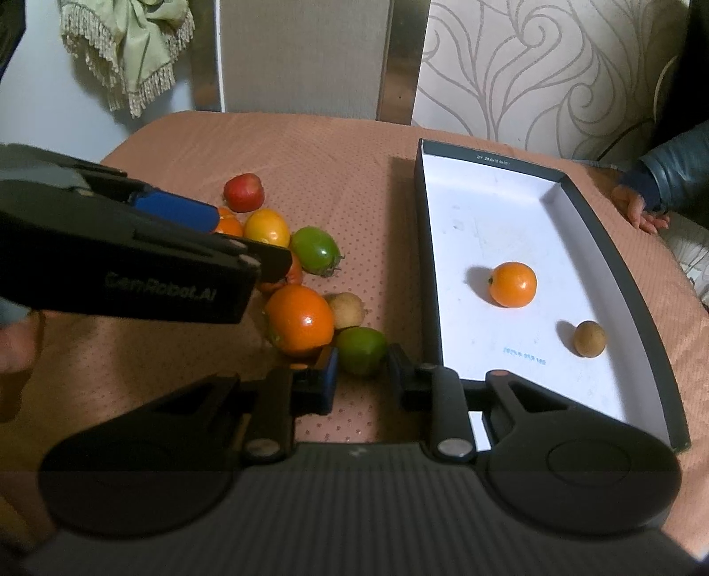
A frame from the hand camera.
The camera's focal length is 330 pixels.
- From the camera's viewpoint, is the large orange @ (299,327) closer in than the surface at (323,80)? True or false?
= true
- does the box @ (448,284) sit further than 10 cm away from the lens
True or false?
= true
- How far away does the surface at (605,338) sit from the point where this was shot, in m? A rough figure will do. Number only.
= 0.18
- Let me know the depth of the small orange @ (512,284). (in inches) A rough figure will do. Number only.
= 8
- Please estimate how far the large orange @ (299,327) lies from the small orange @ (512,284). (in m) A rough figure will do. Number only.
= 0.14
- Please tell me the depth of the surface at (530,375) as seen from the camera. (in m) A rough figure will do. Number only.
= 0.18
